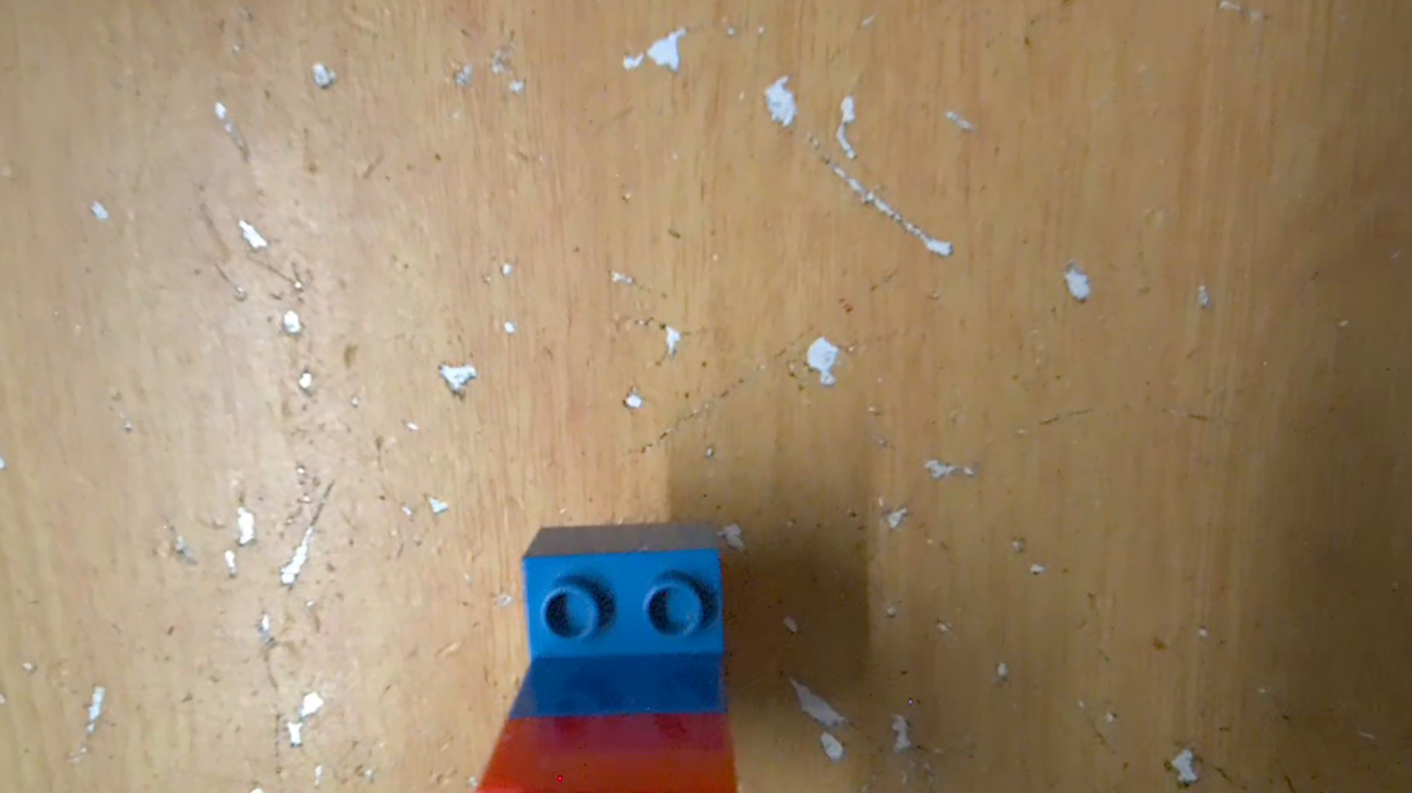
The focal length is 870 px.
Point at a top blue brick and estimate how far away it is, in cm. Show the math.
Position in the image: (623, 585)
Opposite edges: (527, 592), (722, 588)
Size in the image = sqrt((722 - 527)^2 + (592 - 588)^2) = 195 px
Actual size ≈ 3.0 cm
Distance = focal length * actual size / size in the image = 870 * 3.0 / 195 = 13.4 cm
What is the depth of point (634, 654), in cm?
13.1
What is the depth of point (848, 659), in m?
0.188
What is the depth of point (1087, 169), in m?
0.165
